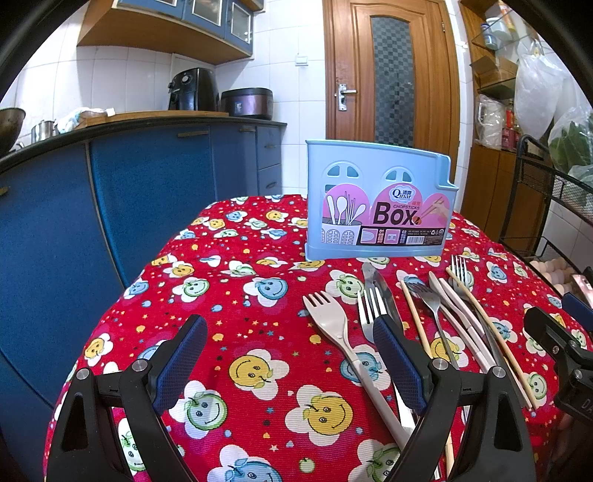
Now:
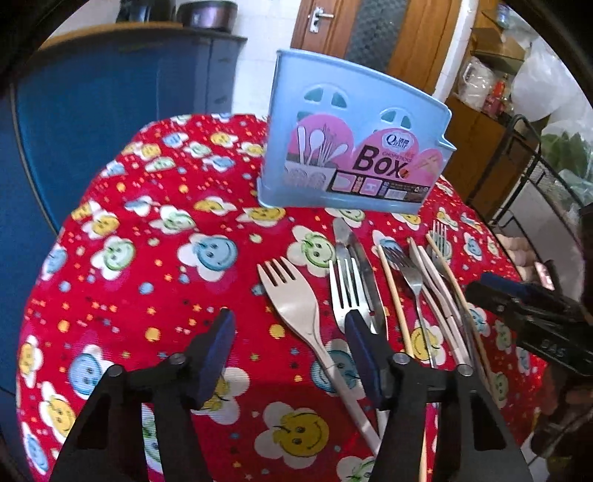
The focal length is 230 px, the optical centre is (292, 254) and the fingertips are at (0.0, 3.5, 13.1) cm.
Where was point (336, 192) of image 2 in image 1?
[364, 245]
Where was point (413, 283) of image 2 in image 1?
[431, 303]
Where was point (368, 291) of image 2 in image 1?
[390, 310]
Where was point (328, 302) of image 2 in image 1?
[357, 321]
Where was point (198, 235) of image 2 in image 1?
[258, 278]
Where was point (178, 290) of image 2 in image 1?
[241, 310]
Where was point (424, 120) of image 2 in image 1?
[422, 171]
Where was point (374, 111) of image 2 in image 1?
[379, 174]
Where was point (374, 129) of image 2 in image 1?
[382, 188]
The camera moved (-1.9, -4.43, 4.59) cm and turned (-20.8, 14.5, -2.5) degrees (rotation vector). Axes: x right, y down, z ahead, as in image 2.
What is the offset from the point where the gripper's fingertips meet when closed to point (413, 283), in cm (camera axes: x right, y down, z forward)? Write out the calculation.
Same point in image 1: (431, 303)
Lens distortion: too large to triangulate
Depth: about 15.9 cm
Right of the camera: about 9.4 cm
Down from the camera: about 2.2 cm
Offset = (right, down, depth) - fingertips = (9.4, 2.2, 15.9) - (0.0, 3.5, 13.1) = (9.4, -1.3, 2.8) cm
Between the fingers? no
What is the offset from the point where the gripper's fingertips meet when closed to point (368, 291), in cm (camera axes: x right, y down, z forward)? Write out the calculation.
Same point in image 1: (390, 310)
Lens distortion: small
Without the rotation = (390, 310) rotated by (20.8, -14.5, 2.5) degrees = (324, 227)
Shift in y = 227 - 291 = -64 px
Pixels from centre = 227 - 254 = -27 px
Depth = (focal length * move down - pixels from centre * move ahead) / shift = (230 * (-4.43) - (-27) * 4.59) / (-64) = (-1018.9 - (-123.93)) / (-64) = -894.97 / (-64) = 14.0 cm
Right of the camera: about 4.9 cm
Down from the camera: about 2.4 cm
Offset = (right, down, depth) - fingertips = (4.9, 2.4, 14.0) - (0.0, 3.5, 13.1) = (4.9, -1.1, 0.9) cm
Between the fingers? maybe
